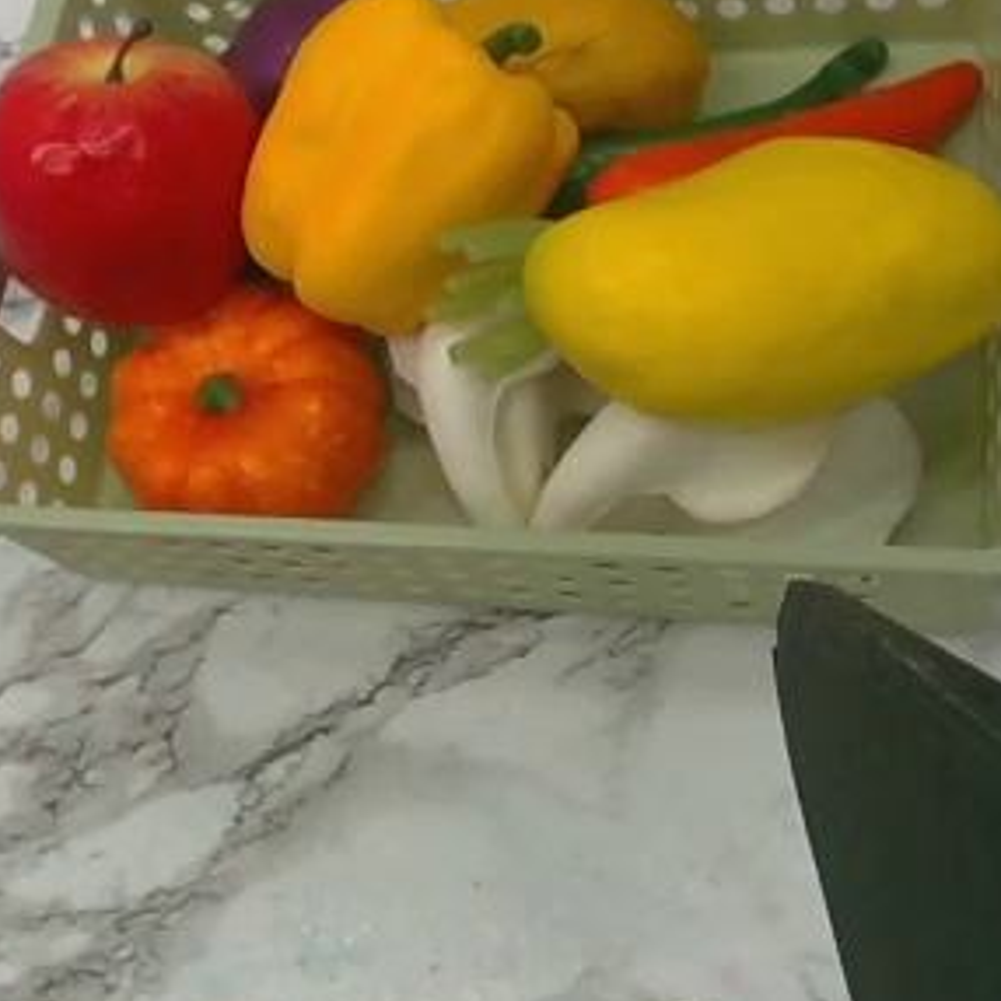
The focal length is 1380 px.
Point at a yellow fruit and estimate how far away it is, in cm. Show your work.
Pixel: (806, 274)
Edges: (571, 364), (999, 200)
Size in the image = sqrt((999 - 571)^2 + (364 - 200)^2) = 458 px
Actual size ≈ 10.3 cm
Depth = focal length * actual size / size in the image = 1380 * 10.3 / 458 = 31.0 cm
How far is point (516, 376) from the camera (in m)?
0.36
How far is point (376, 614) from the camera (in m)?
0.41
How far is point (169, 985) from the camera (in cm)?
38.1
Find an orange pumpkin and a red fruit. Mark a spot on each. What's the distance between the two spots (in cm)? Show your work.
Orange pumpkin: pixel (246, 407), depth ≈ 37.9 cm
Red fruit: pixel (113, 138), depth ≈ 34.8 cm
Offset across the image ≈ 7.4 cm
Depth offset = 37.9 - 34.8 = 3.1 cm
Distance = sqrt(offset across the image^2 + depth offset^2) = sqrt(7.4^2 + 3.1^2) = 8.0 cm
